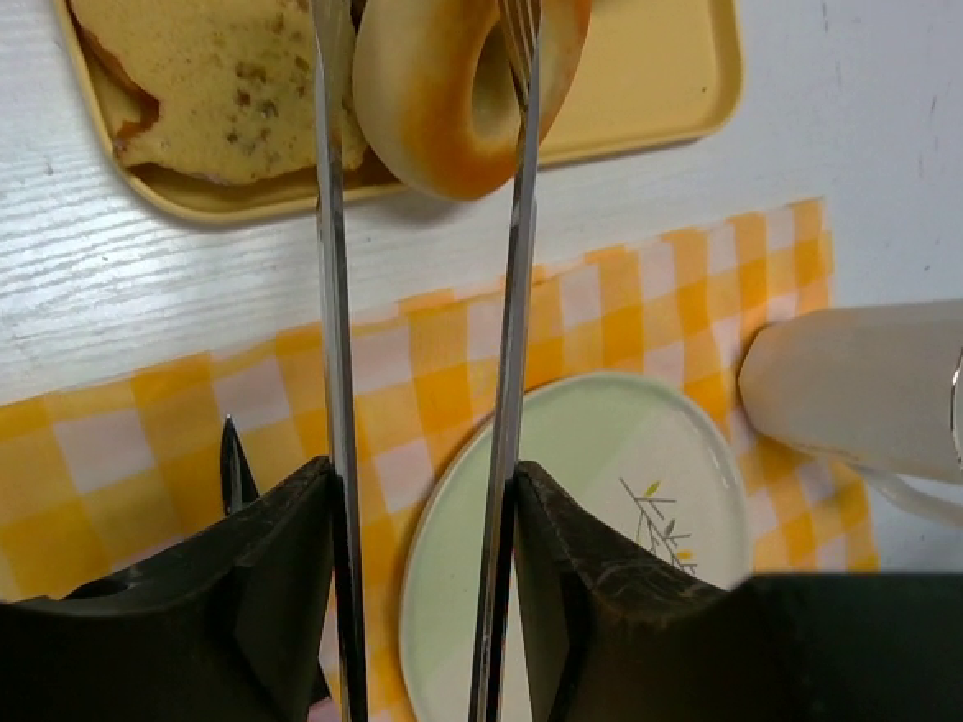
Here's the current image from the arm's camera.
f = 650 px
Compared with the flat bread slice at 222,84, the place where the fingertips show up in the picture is lower.
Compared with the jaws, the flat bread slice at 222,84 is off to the left.
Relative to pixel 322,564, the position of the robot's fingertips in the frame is higher.
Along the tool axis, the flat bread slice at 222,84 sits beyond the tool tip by 12.4 centimeters.
